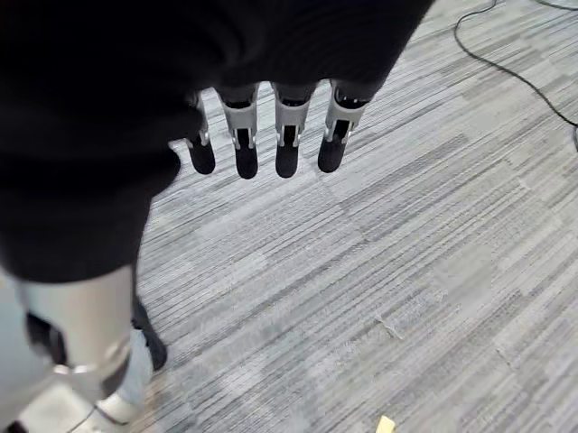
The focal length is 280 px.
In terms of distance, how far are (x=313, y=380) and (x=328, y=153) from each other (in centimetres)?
42.2

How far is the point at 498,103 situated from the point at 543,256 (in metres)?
0.411

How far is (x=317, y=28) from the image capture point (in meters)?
0.068

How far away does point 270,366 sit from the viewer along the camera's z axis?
0.467 meters

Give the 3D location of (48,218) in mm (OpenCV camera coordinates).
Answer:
(-70, -4, 84)

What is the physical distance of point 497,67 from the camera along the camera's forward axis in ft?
2.548

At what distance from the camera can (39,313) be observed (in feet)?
0.376

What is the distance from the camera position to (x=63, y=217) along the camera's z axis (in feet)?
0.282

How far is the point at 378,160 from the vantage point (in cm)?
62.8

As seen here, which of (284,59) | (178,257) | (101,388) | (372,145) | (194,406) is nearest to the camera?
(284,59)

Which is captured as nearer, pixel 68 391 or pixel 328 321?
pixel 68 391

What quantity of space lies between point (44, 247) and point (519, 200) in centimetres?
79.8

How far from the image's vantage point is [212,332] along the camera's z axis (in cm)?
47.4

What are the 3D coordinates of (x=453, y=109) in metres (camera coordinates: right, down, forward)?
(0.424, -0.305, 0.703)

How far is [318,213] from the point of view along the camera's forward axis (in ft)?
1.858

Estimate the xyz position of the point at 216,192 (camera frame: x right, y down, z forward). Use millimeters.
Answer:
(-131, -80, 559)

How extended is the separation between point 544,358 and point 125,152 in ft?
2.341

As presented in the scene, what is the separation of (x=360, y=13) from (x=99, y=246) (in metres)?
0.105

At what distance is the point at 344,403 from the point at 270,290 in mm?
217

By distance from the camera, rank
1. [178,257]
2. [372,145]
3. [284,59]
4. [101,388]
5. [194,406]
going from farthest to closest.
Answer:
1. [372,145]
2. [178,257]
3. [194,406]
4. [101,388]
5. [284,59]

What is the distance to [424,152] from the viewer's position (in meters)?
0.647

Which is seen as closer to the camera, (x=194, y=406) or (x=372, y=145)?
(x=194, y=406)

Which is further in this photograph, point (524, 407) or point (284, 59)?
point (524, 407)
